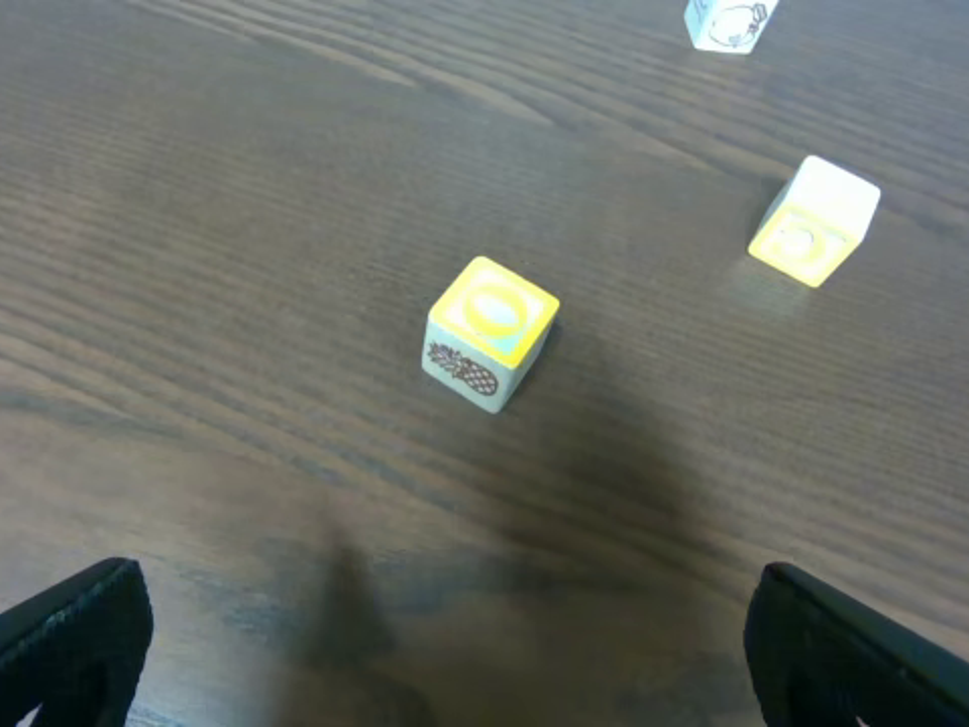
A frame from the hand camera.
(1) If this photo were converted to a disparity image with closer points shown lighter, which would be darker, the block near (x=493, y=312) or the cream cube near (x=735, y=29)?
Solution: The cream cube
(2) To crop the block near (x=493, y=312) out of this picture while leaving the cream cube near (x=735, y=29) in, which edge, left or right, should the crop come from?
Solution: Left
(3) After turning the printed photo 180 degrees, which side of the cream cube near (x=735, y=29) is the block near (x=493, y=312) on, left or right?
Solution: Right
